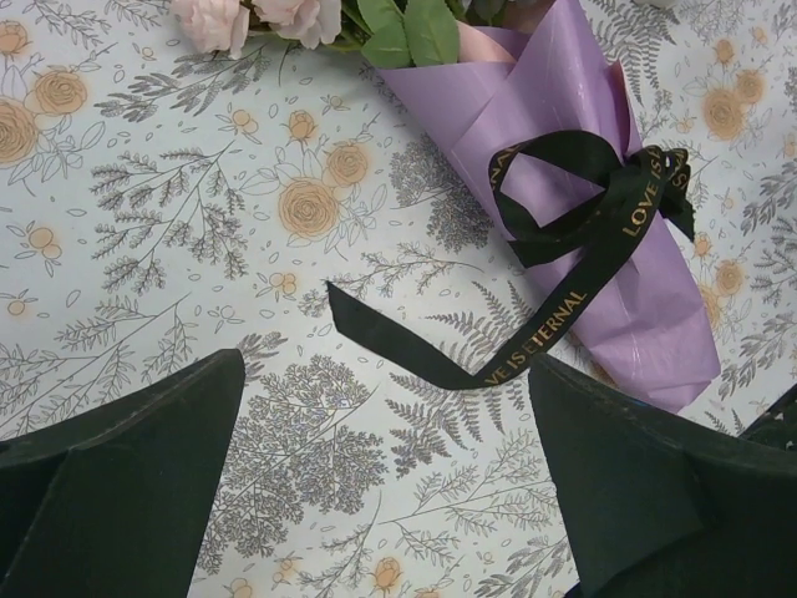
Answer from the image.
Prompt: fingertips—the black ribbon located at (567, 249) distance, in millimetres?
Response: about 200 mm

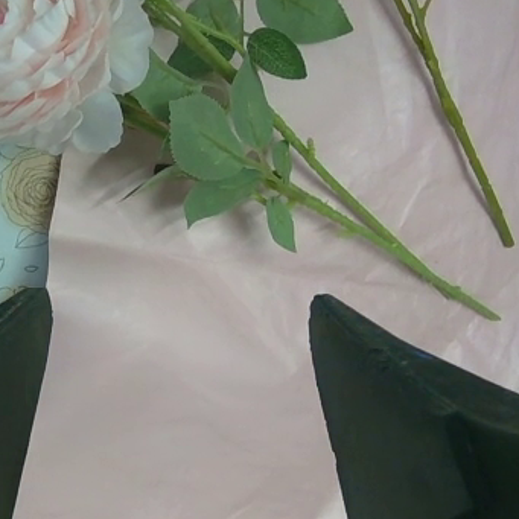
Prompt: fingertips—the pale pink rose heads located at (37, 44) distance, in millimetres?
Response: about 90 mm

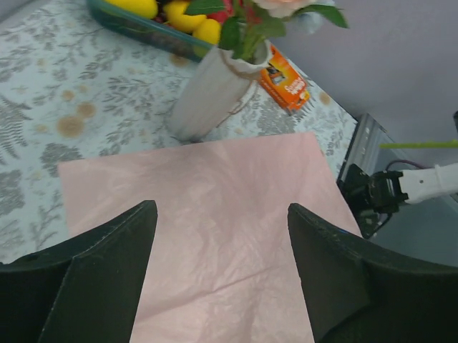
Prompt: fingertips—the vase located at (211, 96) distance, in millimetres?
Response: about 292 mm

